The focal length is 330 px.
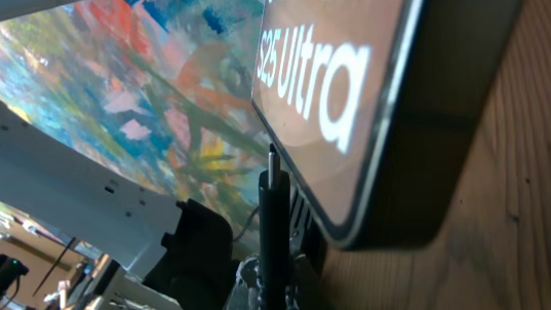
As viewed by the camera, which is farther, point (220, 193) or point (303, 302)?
point (220, 193)

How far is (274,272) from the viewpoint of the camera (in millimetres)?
82

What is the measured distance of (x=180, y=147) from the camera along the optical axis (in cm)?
122.0

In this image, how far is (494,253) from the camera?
0.785 feet

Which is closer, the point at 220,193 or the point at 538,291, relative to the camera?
the point at 538,291

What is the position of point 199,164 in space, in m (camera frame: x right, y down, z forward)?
(-0.292, 0.037, 1.270)

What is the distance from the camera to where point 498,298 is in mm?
220

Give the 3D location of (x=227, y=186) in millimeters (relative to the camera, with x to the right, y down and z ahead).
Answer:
(-193, 125, 1324)

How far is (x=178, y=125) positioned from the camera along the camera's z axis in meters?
1.131

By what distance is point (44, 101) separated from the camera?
1261 millimetres

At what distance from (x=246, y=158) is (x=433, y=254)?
91.1cm

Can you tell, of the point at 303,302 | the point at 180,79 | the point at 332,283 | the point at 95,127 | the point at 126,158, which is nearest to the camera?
the point at 303,302

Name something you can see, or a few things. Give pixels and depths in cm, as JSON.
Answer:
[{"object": "plug", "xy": [270, 221], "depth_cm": 8.2}]

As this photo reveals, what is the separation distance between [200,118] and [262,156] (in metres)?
0.237

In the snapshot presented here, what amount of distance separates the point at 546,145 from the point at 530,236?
0.253ft

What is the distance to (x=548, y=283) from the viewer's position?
204mm

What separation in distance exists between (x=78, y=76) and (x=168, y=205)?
3.323 ft

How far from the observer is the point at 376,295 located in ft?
0.974
